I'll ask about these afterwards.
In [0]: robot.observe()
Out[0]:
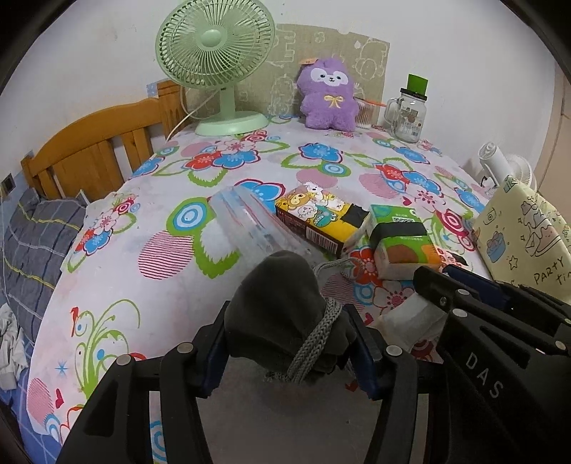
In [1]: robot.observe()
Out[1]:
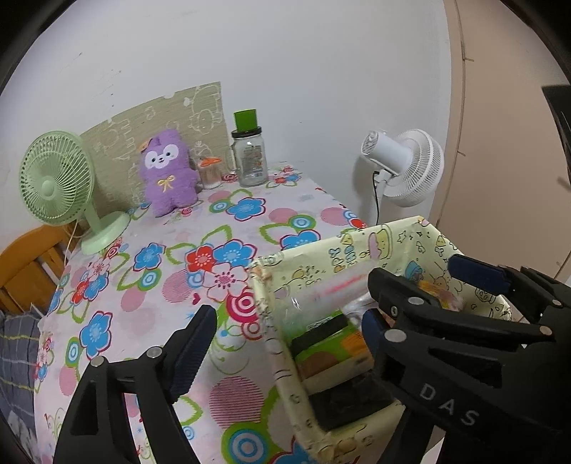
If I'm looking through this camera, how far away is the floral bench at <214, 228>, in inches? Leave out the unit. 15.7
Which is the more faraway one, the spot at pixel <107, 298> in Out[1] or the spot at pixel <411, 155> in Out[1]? spot at pixel <411, 155> in Out[1]
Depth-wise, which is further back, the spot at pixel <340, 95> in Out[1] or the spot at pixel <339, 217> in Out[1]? spot at pixel <340, 95> in Out[1]
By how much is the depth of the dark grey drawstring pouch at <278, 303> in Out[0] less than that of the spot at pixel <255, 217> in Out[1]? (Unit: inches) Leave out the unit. 13.2
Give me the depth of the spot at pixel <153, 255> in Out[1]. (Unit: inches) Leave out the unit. 14.0
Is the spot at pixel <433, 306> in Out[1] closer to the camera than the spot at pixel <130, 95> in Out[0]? Yes
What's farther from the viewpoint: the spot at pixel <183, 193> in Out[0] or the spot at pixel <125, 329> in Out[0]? spot at pixel <183, 193> in Out[0]
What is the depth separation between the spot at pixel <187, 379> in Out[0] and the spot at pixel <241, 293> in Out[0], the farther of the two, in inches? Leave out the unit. 1.0
